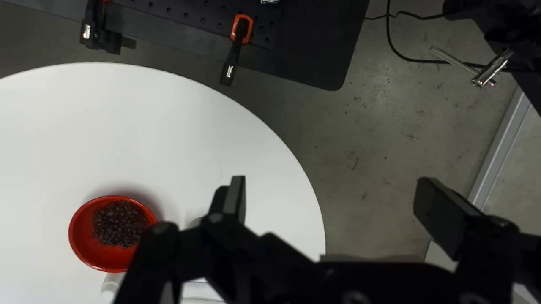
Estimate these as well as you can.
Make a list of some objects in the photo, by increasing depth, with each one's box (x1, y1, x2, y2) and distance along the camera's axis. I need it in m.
- red bowl: [68, 195, 157, 273]; 0.611 m
- white cylindrical object: [101, 272, 126, 304]; 0.621 m

